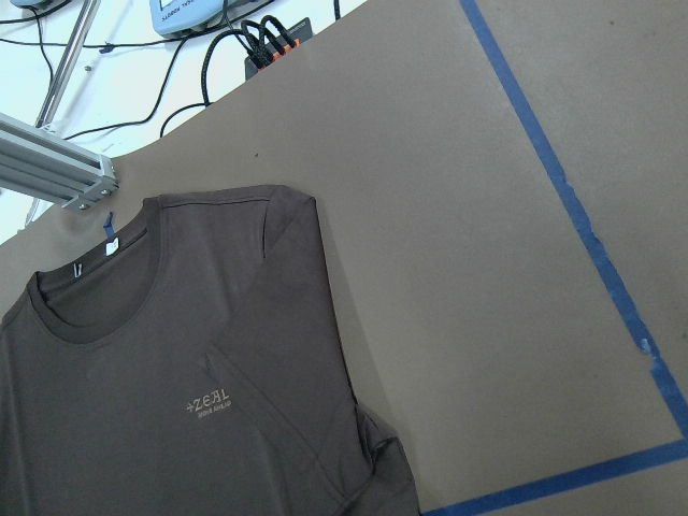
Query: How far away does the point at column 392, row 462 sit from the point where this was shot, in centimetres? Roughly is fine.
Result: I'd say 35 cm.
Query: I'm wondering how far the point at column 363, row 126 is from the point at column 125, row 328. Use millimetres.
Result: Looks like 297 mm.
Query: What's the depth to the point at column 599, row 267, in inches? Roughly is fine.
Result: That's 13 in.
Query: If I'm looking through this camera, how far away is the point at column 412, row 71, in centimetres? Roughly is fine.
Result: Around 40 cm.
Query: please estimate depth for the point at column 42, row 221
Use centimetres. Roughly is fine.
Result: The point at column 42, row 221 sits about 56 cm away.
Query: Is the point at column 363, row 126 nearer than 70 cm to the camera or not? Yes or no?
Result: Yes
